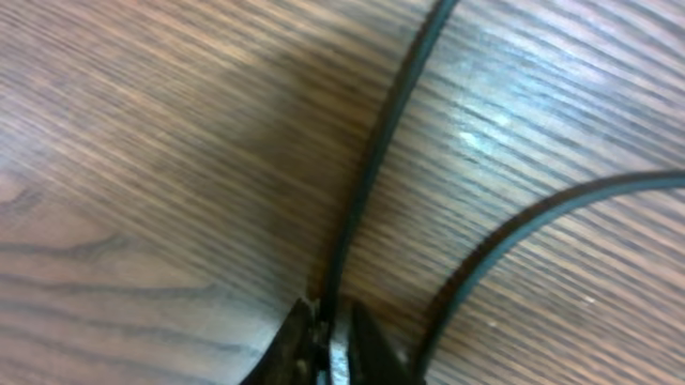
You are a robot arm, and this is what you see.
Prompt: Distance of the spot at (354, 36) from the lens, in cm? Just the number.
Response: 8.5

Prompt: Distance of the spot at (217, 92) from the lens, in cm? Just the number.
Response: 9.2

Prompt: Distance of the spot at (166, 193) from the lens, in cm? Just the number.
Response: 9.9

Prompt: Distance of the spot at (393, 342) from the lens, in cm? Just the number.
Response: 9.7

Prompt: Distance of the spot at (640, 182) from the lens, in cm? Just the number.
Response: 8.2

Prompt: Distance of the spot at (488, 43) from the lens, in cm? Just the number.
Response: 8.1

